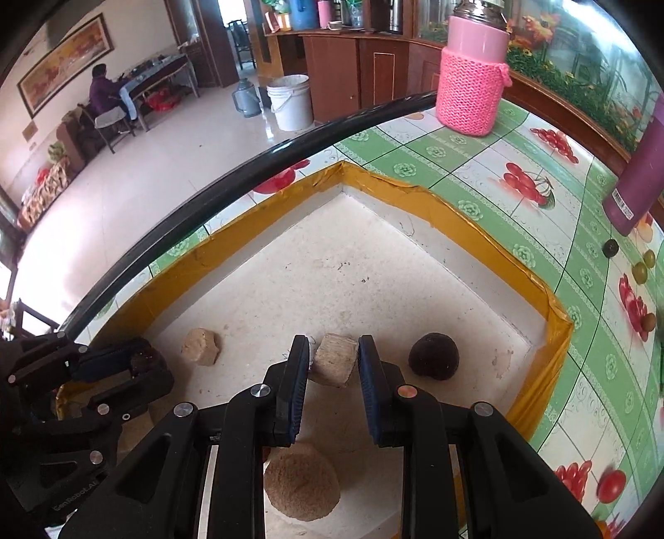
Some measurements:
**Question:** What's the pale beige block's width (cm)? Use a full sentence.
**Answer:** The breadth of the pale beige block is about 2.0 cm.

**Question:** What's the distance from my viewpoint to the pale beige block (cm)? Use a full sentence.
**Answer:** The picture puts the pale beige block at a depth of 11.1 cm.

